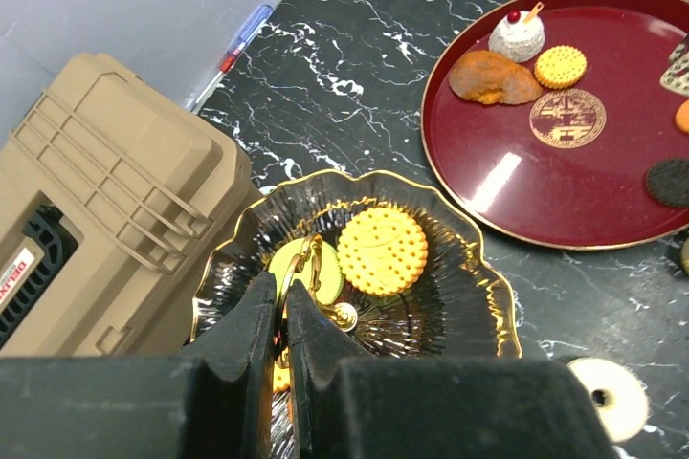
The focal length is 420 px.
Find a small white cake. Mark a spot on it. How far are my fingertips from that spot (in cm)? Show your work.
Where the fingertips would meet: at (280, 282), depth ≈ 14.9 cm
Small white cake: at (516, 38), depth ≈ 45.3 cm
Forward = object depth − fingertip depth = 45.3 − 14.9 = 30.4 cm
Right of the fingertips ≈ 25.6 cm
Down from the fingertips ≈ -23.3 cm
Straight-line distance = √(forward² + right² + down²) = √(30.4² + 25.6² + (-23.3)²) = 46.1 cm
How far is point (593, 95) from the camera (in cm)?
43.9
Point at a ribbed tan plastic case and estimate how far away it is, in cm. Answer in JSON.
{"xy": [56, 273], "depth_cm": 34.4}
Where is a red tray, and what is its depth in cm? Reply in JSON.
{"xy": [561, 196], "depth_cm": 42.6}
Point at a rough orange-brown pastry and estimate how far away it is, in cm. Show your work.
Pixel: (490, 80)
Opposite edges: (451, 69), (543, 90)
Span in pixels = √((543 − 451)² + (90 − 69)²) = 94 px
Actual span ≈ 10.0 cm
Distance from the camera = focal length × actual span ÷ span in pixels = 420 × 10.0 ÷ 94 = 44.7 cm
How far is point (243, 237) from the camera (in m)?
0.245
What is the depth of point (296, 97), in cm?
56.6
